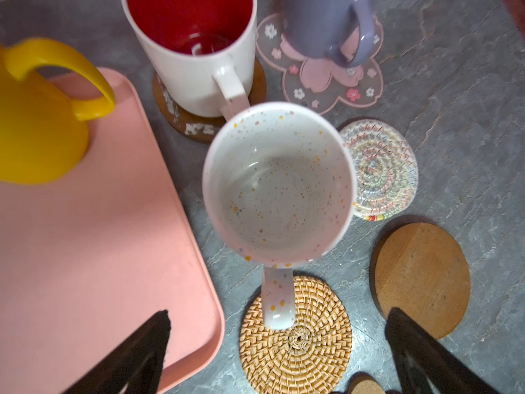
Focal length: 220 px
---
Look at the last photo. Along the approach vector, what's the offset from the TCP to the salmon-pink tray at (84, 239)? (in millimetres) About 99mm
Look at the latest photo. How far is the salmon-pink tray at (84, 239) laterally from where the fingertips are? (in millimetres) Left by 168mm
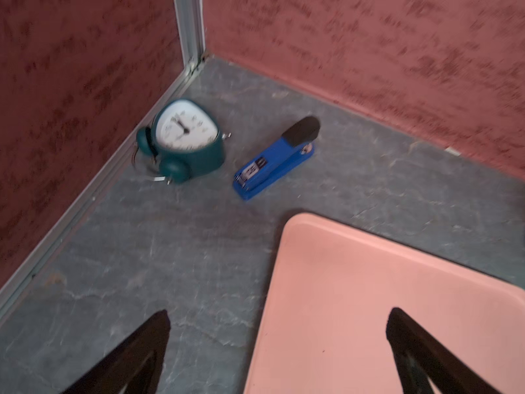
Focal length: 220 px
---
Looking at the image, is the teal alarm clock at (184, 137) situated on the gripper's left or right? Left
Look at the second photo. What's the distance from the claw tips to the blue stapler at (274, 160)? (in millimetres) About 223mm
